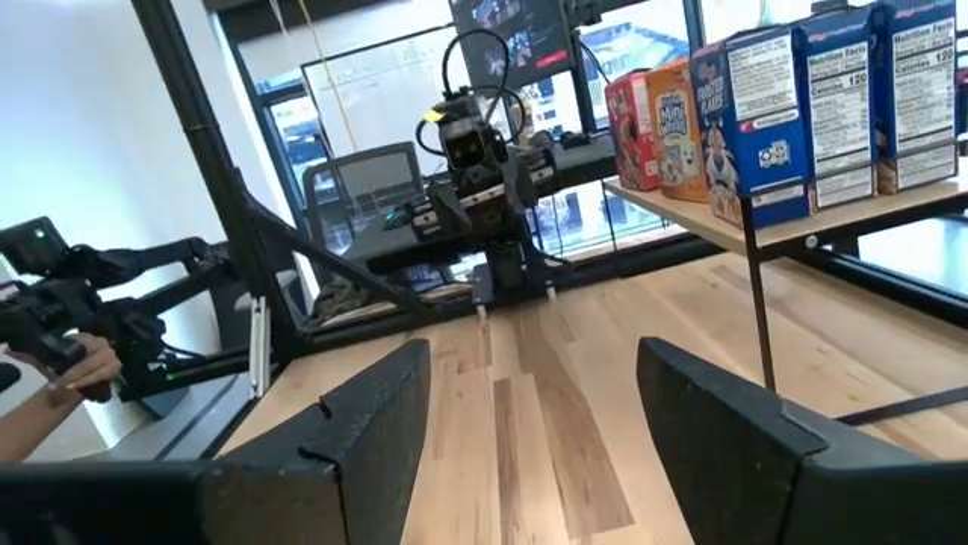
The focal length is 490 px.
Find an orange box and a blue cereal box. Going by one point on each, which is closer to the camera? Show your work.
Orange box: pixel (676, 137), depth ≈ 44.7 cm
Blue cereal box: pixel (744, 76), depth ≈ 30.2 cm
Depths: 30.2 < 44.7
Closer to the camera: blue cereal box
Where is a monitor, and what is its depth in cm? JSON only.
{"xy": [525, 21], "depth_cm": 118.6}
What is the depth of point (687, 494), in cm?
8.4
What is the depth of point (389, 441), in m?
0.08
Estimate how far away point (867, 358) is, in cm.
40.9
